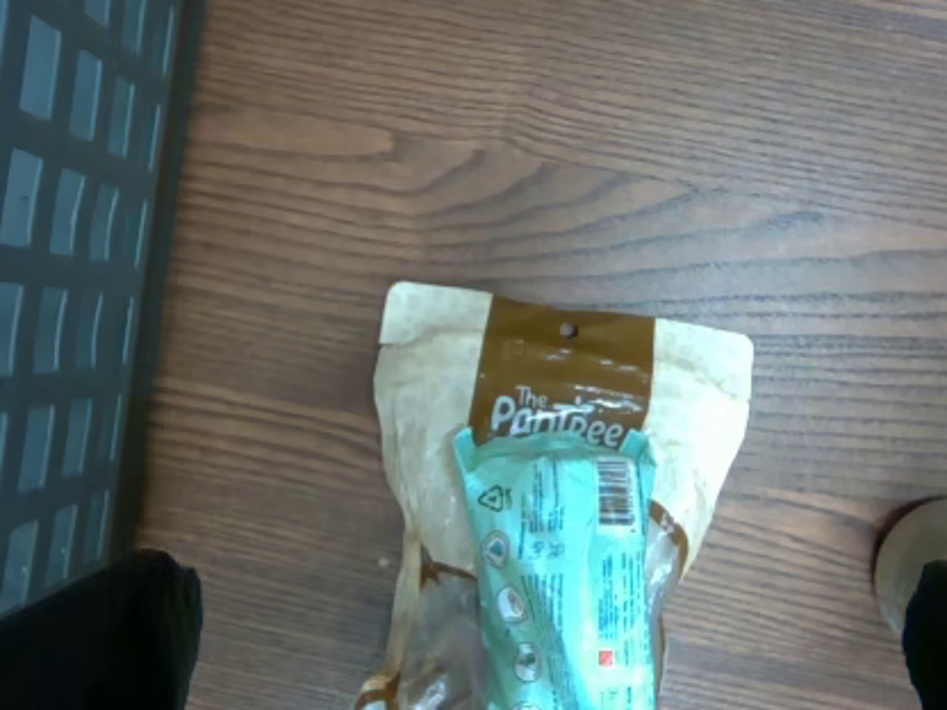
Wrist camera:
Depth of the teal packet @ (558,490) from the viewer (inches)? 10.5 inches or so.
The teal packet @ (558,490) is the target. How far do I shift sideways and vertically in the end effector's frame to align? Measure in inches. You'd move 0.2 inches right and 3.8 inches down.
